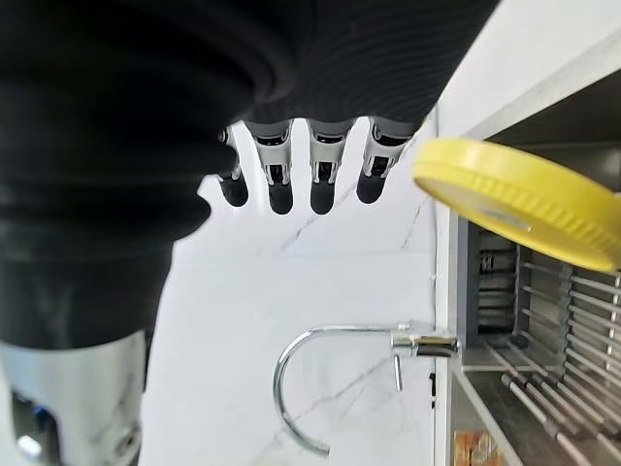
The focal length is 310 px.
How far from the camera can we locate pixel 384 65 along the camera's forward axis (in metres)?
0.070

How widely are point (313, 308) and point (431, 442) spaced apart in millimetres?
404

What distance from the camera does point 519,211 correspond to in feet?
0.774

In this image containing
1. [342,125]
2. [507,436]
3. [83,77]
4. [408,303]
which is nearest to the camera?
[83,77]

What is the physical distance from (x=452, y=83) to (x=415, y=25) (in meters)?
0.610

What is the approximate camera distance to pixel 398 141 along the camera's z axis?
127 millimetres

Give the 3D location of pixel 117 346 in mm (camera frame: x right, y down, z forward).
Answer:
(-38, 21, 66)

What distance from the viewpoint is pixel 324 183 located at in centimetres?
17.6

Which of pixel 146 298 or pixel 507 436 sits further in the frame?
pixel 507 436

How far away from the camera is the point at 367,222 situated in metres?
0.633

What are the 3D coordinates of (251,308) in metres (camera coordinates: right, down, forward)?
(-0.098, 0.135, 0.694)

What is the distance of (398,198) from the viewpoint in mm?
615

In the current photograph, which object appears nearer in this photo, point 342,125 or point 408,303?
point 342,125

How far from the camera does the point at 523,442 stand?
1.085ft

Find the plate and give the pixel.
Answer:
(524, 199)

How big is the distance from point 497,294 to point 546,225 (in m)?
0.268

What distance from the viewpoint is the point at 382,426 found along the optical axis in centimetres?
70.5

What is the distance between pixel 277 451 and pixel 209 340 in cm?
31.6
